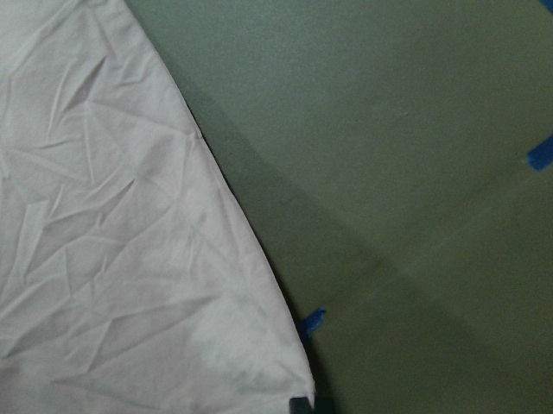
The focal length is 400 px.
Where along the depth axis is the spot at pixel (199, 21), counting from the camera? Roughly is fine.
22 centimetres
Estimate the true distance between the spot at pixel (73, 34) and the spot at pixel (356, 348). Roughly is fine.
24 centimetres
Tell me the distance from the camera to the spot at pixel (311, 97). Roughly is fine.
21 centimetres
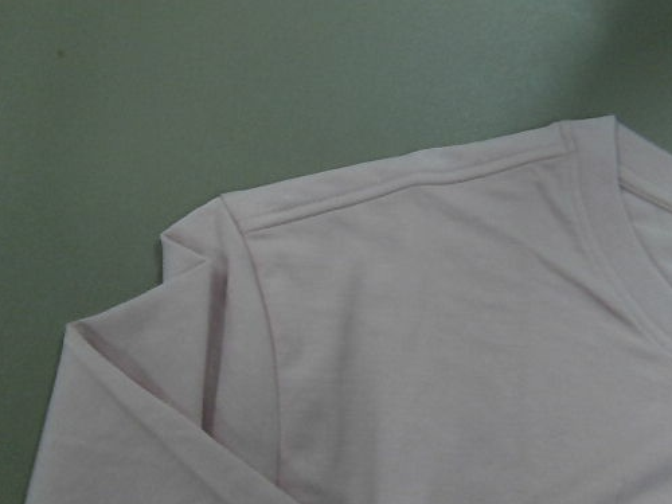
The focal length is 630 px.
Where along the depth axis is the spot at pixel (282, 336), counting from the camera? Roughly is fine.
20 centimetres
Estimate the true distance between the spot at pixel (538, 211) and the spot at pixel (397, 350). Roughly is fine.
8 centimetres
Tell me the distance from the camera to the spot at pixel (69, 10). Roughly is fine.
23 centimetres
